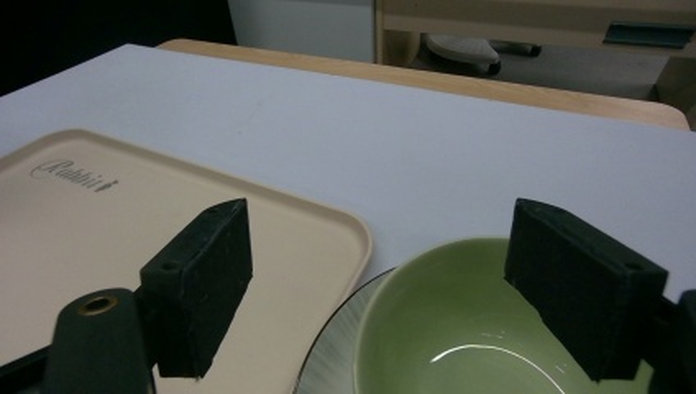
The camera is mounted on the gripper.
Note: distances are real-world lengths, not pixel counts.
distance pixel x=421, y=230 to pixel x=158, y=245 = 19.2 cm
tray in view = Yes
pixel x=506, y=302 z-depth = 17.4 cm
pixel of the bowl = x=444, y=329
